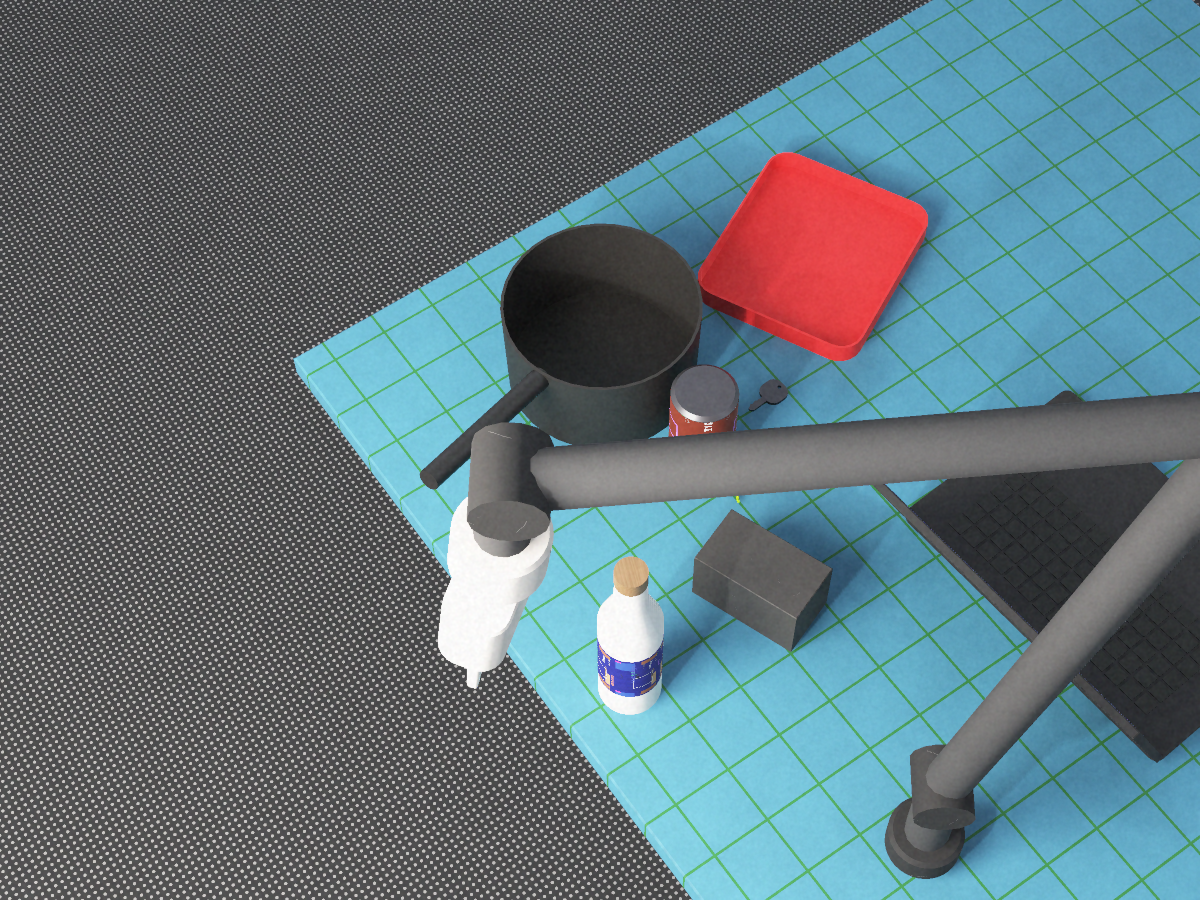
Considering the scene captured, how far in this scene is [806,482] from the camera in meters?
1.283

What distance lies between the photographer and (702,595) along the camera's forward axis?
2.015 meters

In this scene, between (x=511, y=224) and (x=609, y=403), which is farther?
(x=511, y=224)

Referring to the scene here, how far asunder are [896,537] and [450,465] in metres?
0.451

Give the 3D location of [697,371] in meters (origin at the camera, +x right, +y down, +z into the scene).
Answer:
(0.094, -0.076, 2.010)

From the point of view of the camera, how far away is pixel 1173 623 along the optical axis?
1.989 m

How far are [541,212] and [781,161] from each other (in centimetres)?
101.8

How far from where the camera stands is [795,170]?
7.500ft

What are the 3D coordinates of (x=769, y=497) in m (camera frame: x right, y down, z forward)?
(0.169, 0.047, 2.078)

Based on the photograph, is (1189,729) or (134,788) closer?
(1189,729)

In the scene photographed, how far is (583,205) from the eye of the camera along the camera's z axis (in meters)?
2.267

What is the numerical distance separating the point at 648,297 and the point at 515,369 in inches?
7.73

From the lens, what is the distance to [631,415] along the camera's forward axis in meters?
2.060

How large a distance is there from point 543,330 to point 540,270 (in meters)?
0.074

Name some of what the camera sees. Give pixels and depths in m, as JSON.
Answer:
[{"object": "box", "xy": [761, 580], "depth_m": 1.950}, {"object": "laptop", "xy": [1052, 556], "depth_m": 2.027}]

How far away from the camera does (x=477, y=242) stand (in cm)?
322.5

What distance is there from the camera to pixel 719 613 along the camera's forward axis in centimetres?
201.2
